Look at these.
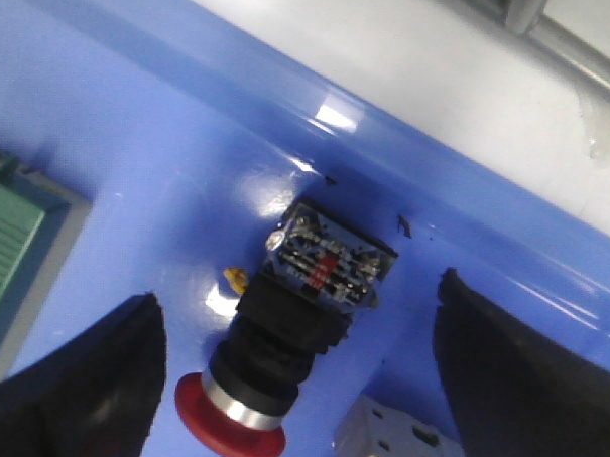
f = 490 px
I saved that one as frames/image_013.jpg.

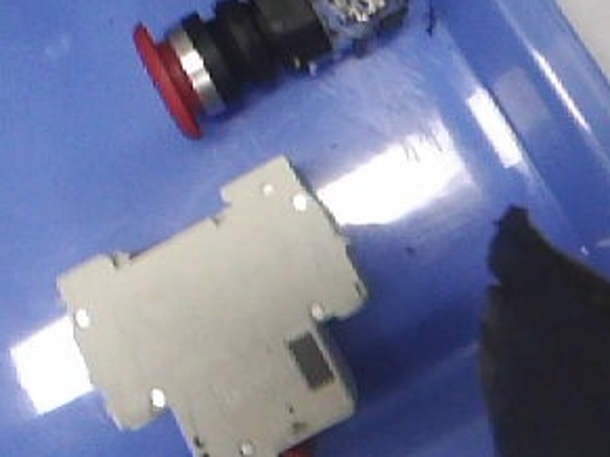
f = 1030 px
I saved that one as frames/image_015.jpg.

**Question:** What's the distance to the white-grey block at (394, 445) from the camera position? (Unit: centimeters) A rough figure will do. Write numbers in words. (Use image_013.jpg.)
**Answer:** fifteen centimetres

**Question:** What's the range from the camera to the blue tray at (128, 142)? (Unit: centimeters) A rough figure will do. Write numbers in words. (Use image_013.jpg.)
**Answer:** seventeen centimetres

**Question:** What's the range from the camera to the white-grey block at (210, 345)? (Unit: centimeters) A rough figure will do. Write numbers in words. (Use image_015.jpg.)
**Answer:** twenty-eight centimetres

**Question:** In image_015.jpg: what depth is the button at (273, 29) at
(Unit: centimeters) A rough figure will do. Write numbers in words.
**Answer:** twenty-nine centimetres

